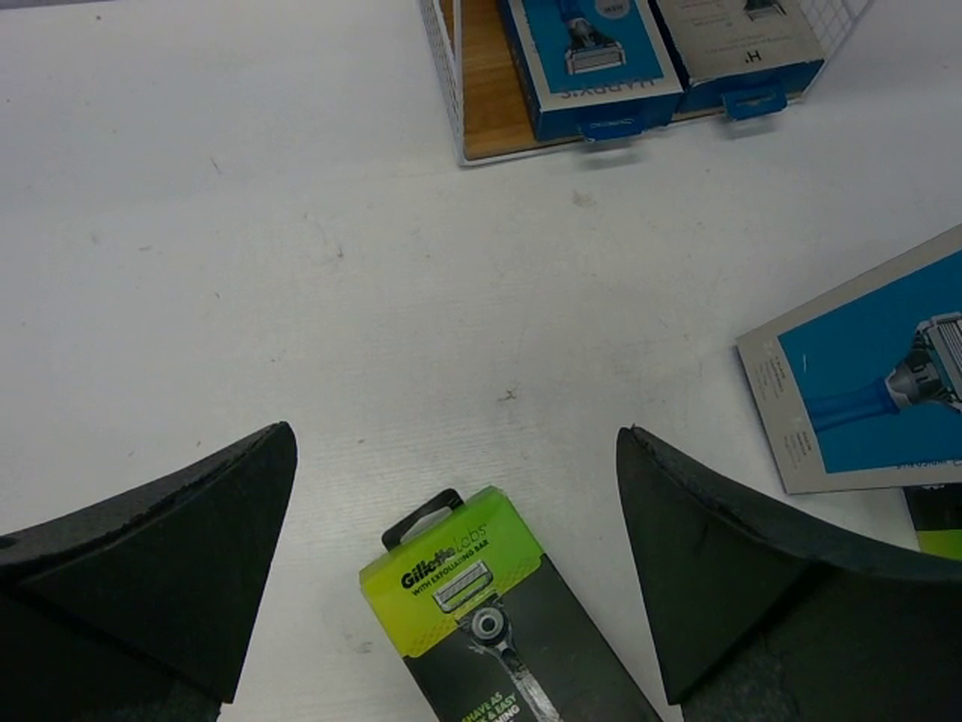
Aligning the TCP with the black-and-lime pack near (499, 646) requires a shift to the right.
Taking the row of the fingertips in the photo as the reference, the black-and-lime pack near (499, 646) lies below it.
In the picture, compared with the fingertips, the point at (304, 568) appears lower.
